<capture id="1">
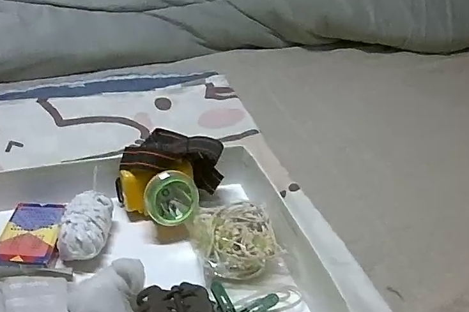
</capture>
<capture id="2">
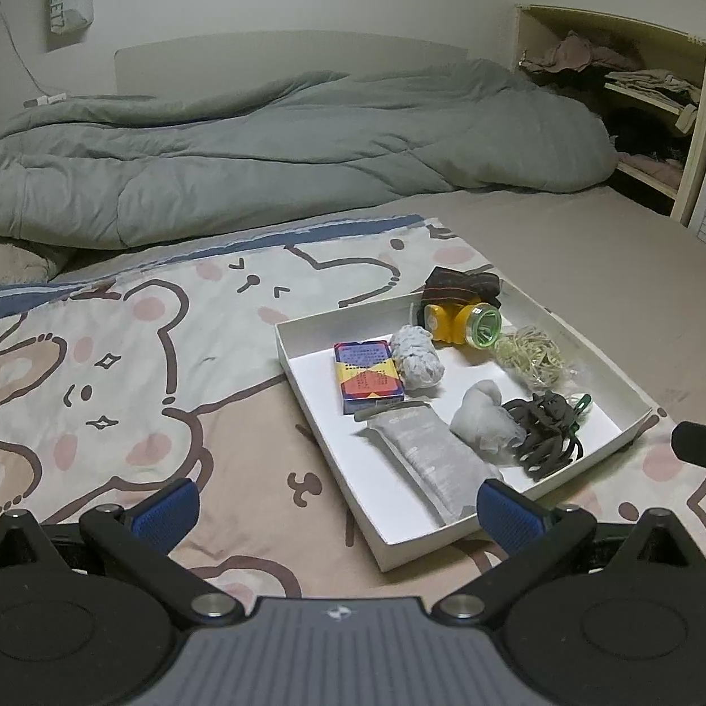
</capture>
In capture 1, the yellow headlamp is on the left.
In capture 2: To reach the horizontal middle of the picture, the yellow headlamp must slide left.
